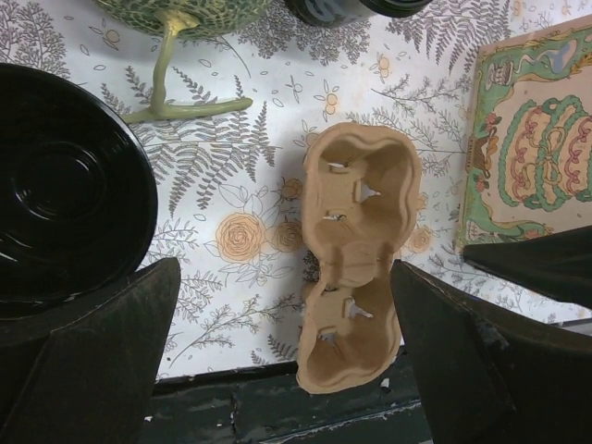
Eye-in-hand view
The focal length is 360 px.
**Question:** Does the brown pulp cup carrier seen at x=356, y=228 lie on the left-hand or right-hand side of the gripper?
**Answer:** Right, as far as I can tell.

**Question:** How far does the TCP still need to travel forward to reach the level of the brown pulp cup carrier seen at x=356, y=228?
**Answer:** Approx. 11.2 centimeters.

